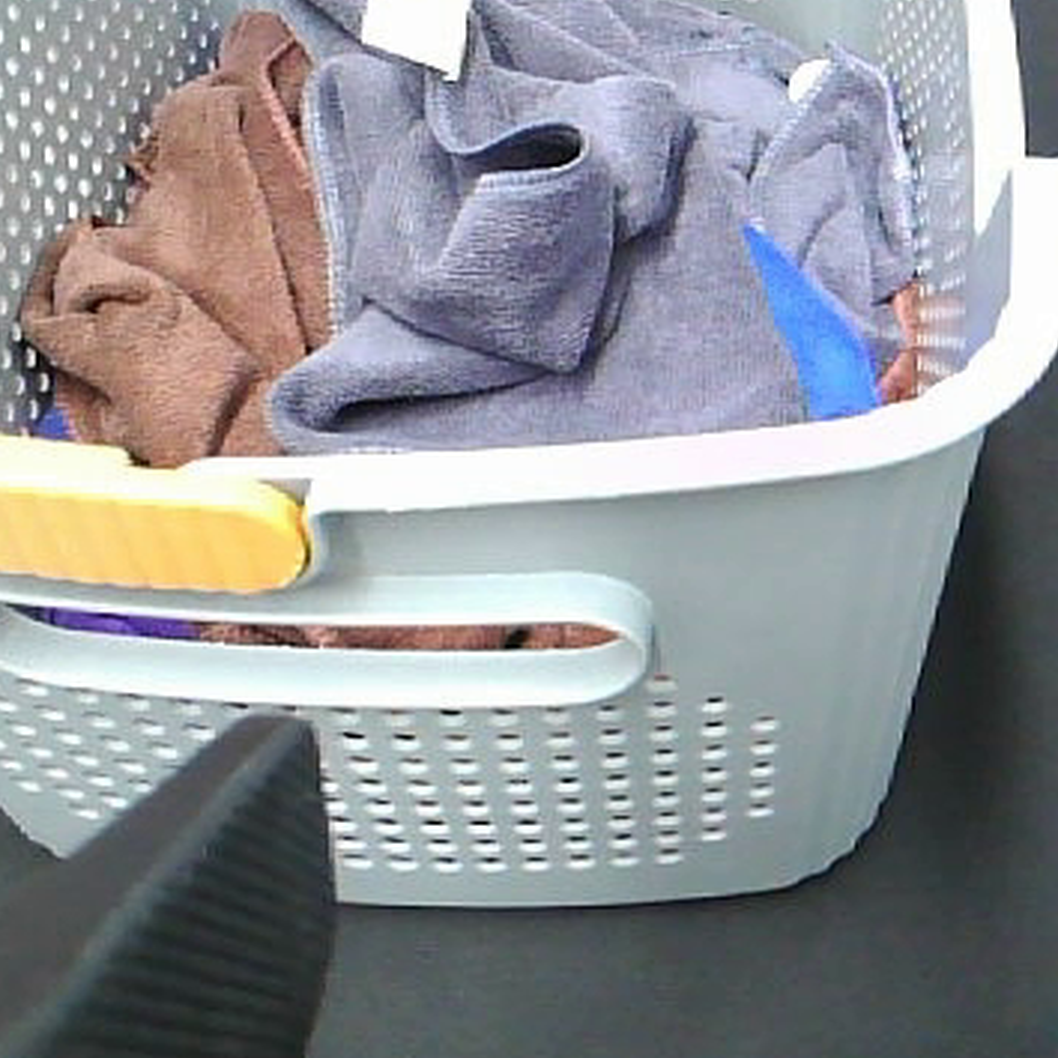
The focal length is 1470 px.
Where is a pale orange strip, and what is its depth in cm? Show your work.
Location: (40, 527)
Edges: (26, 576), (45, 440)
Size in the image = √((45 - 26)² + (576 - 440)²) = 137 px
True size ≈ 2.2 cm
Depth = focal length · true size / size in the image = 1470 · 2.2 / 137 = 23.6 cm
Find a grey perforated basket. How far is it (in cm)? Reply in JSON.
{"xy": [515, 781], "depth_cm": 30.7}
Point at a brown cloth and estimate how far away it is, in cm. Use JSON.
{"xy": [174, 255], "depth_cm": 42.7}
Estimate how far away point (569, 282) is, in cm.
38.1
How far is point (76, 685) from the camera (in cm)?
27.6
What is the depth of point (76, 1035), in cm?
7.6
